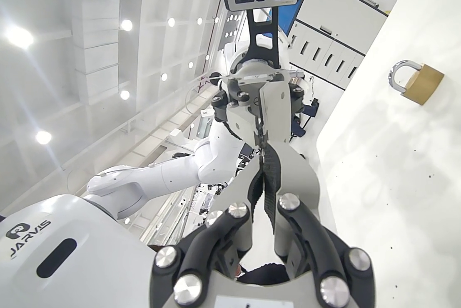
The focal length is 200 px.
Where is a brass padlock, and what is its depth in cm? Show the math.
Location: (419, 84)
Endpoints: (404, 96), (421, 64)
Apparent size = √((421 − 404)² + (96 − 64)²) = 36 px
Actual size ≈ 4.3 cm
Depth = focal length × actual size / apparent size = 200 × 4.3 / 36 = 23.9 cm
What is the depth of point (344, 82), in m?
1.894
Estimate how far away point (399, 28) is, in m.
0.376
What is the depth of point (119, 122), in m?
4.248
